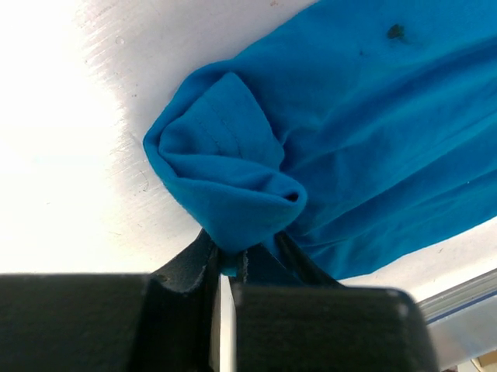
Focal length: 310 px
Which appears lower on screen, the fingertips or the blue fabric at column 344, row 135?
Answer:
The fingertips
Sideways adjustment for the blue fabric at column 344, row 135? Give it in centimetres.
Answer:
4.7 centimetres to the right
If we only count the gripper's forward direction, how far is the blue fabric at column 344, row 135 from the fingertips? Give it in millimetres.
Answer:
About 20 millimetres
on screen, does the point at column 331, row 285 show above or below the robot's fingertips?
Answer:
Below
